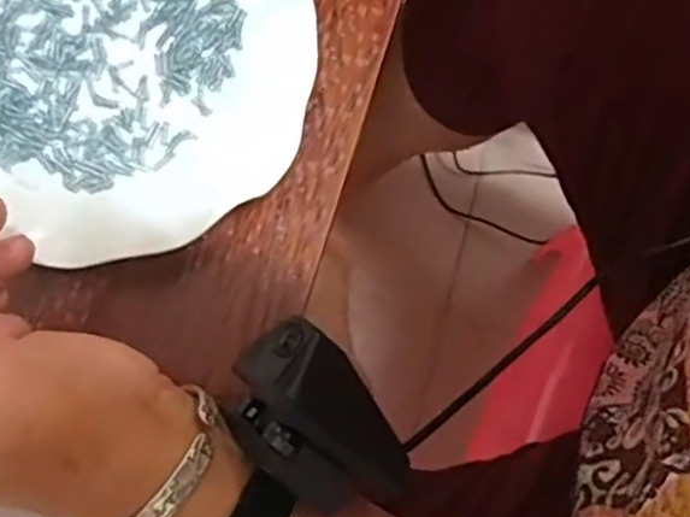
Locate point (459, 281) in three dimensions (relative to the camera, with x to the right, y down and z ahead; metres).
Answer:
(0.134, 0.026, 0.885)

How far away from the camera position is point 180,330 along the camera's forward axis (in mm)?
308

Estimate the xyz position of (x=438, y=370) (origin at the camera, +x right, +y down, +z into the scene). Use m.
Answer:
(0.107, 0.128, 0.868)

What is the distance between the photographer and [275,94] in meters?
0.316

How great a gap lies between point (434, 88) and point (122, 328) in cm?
27.7

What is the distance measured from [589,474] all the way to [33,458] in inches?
8.56

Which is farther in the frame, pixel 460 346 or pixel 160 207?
pixel 460 346

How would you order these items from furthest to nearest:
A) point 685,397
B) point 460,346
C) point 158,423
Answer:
point 460,346 > point 685,397 > point 158,423

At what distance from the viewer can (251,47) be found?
0.326 metres

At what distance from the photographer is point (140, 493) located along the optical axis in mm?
211

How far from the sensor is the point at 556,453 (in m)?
0.475

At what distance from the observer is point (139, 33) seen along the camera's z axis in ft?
1.096

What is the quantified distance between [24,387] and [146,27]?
198mm

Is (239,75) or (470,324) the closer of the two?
(239,75)

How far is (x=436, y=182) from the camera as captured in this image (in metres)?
0.893

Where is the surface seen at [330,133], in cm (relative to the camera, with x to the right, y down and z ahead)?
(-0.7, -5.6, 33.3)

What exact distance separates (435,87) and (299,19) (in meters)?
0.189

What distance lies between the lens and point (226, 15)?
0.331 metres

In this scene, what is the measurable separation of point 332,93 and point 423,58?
0.163 m

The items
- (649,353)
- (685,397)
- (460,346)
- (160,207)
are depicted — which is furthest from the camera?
(460,346)

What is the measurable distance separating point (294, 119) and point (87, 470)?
0.165 m

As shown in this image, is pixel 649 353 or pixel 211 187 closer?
pixel 211 187

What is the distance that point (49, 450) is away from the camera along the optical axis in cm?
19.5
